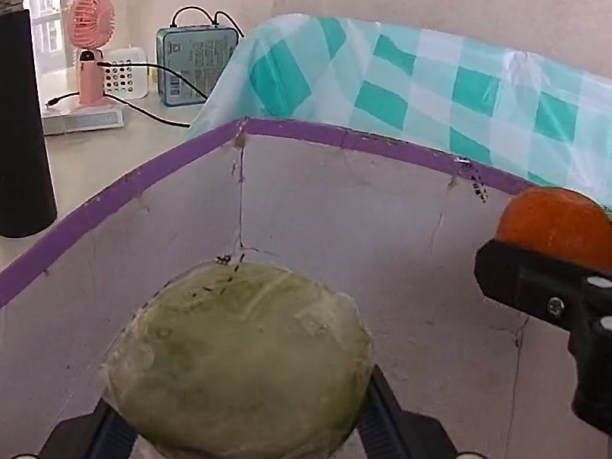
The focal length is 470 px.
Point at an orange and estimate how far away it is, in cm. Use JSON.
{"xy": [557, 222], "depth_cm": 12.0}
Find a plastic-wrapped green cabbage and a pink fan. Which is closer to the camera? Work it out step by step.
Plastic-wrapped green cabbage: pixel (245, 366), depth ≈ 9.8 cm
Pink fan: pixel (89, 17), depth ≈ 60.9 cm
Comparison: 9.8 < 60.9
Closer: plastic-wrapped green cabbage
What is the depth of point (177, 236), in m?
0.310
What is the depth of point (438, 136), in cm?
47.2
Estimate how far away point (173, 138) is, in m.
0.585
